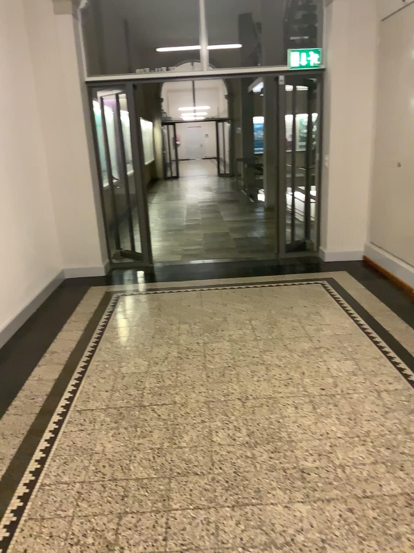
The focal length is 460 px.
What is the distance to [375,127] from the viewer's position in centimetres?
494

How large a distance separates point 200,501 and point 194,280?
3092 millimetres

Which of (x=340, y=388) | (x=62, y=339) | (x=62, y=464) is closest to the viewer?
(x=62, y=464)

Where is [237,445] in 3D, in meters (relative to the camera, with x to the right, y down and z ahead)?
(0.16, 0.87, 2.30)

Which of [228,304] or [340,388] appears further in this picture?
[228,304]

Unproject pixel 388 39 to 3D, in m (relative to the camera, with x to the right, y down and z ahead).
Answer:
(1.79, -2.27, 4.50)

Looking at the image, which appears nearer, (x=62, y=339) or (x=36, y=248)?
(x=62, y=339)

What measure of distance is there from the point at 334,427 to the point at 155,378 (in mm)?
1175

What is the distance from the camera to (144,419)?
256cm

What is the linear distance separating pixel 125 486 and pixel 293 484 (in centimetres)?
75

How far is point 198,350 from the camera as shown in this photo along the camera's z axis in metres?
3.36

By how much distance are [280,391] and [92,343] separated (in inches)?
60.9

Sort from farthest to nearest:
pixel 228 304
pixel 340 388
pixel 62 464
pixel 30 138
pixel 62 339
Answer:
1. pixel 30 138
2. pixel 228 304
3. pixel 62 339
4. pixel 340 388
5. pixel 62 464

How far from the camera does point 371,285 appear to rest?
4539mm

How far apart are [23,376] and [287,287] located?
8.54 feet

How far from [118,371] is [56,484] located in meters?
1.04

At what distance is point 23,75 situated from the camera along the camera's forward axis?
441 cm

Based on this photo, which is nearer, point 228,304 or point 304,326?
point 304,326

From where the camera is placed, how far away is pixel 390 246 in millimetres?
4648

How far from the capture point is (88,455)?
7.48 ft

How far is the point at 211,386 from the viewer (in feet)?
9.37

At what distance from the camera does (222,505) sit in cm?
193

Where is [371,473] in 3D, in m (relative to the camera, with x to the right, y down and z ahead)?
(0.74, 0.91, 2.07)
